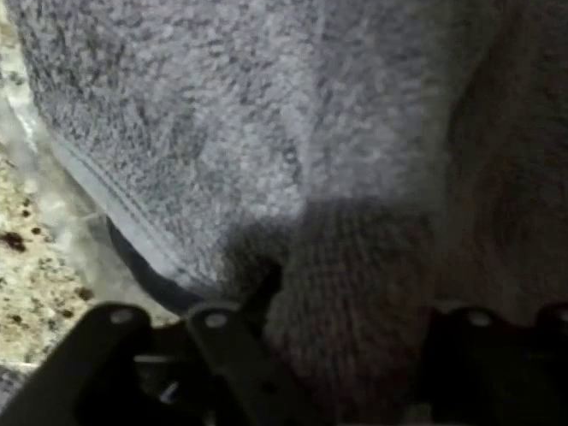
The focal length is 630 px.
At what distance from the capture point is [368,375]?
0.117 metres

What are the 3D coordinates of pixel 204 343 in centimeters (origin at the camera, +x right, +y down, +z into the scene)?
(-1.4, 2.3, 10.8)

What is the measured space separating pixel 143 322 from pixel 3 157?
0.585ft

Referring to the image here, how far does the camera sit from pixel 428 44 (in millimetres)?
116

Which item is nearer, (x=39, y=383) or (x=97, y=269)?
(x=39, y=383)

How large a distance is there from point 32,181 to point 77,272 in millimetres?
48

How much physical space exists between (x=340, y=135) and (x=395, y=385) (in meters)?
0.048

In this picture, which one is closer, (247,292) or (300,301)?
(300,301)

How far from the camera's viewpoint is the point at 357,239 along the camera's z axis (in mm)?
117

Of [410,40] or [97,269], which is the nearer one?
[410,40]

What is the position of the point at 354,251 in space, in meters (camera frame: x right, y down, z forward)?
(0.013, 0.007, 0.117)

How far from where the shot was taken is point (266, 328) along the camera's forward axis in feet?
0.408

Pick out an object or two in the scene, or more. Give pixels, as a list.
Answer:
- towel (202,96)

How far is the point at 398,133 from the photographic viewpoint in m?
0.117

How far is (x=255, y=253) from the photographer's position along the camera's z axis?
154 mm

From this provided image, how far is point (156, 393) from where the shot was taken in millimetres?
106

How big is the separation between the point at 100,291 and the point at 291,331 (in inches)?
7.47

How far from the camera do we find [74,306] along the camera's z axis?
29.2 centimetres
